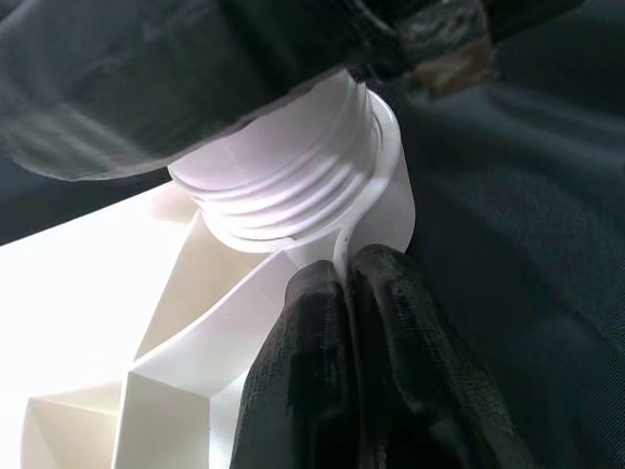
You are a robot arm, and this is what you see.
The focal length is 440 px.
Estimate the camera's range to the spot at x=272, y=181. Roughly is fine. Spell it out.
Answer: nine centimetres
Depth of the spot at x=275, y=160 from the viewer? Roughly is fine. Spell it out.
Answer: eight centimetres
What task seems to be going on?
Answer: The gripper seems to be handling a white ridged cylindrical part by its thin edge, next to a white compartmented tray.
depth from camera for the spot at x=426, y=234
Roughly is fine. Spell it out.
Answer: thirteen centimetres
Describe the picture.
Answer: Dark gripper fingers pinch the thin edge of a white cylindrical part with ridges, beside a white divided tray on dark fabric.
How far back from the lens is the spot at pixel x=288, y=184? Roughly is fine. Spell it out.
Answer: nine centimetres
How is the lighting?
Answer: The light is uneven, with the white tray overexposed at the left and the dark areas in shadow.
